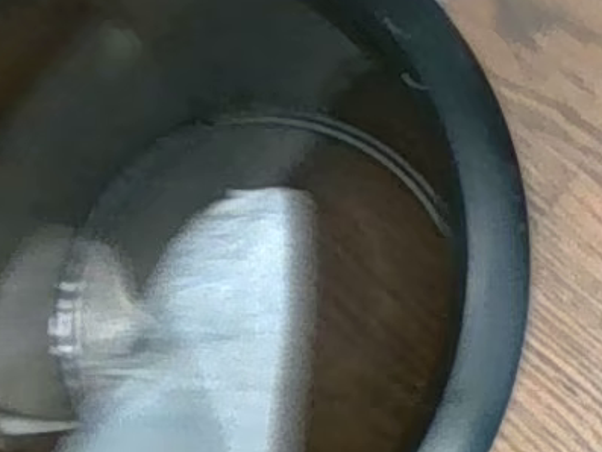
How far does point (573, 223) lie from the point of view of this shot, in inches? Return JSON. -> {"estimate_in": 21.3}
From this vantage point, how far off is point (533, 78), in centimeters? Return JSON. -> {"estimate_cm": 54.9}
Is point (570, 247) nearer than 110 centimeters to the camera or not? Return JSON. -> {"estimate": true}
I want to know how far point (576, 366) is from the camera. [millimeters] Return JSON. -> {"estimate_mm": 533}
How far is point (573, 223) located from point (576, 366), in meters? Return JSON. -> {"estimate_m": 0.080}
